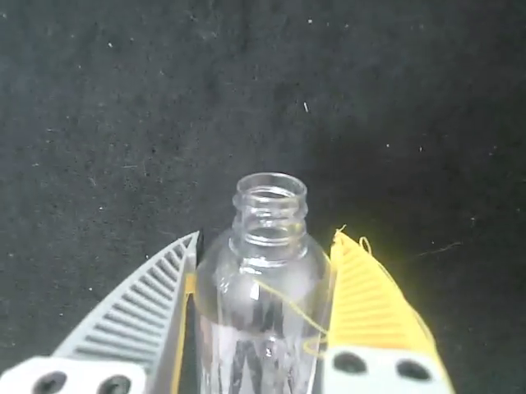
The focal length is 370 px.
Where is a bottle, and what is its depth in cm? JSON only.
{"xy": [264, 278], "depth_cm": 9.6}
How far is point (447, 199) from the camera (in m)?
0.137
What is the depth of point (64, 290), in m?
0.172
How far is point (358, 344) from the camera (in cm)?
8.1
